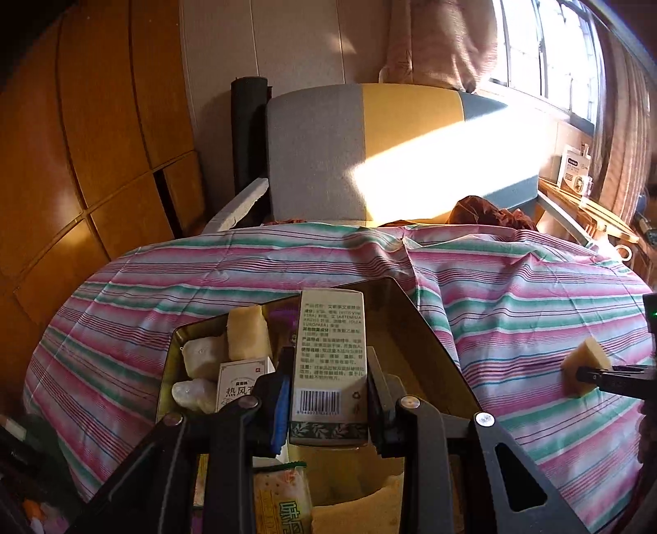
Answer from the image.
depth reading for the point at (433, 117) (inches) = 27.6
measured distance the point at (265, 209) to the point at (420, 305) (inches) = 34.2
3D dist the point at (246, 392) to the point at (452, 139) (inches) = 38.6
true distance the point at (433, 117) to the point at (380, 271) (inches) = 29.3
the point at (420, 305) vs the point at (303, 375) depth delta (inches) = 8.0
camera range to the point at (265, 209) (inches) = 39.5
the point at (380, 271) depth estimate (inches) = 14.7
distance from camera to the point at (452, 139) (inches) = 28.6
